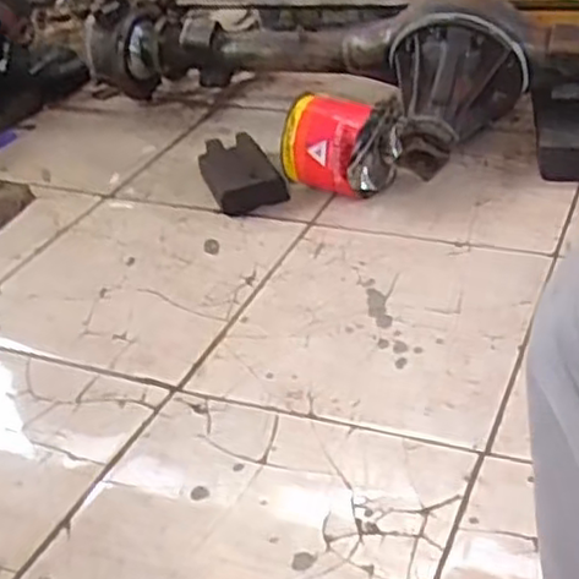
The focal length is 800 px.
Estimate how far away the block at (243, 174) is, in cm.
146.4
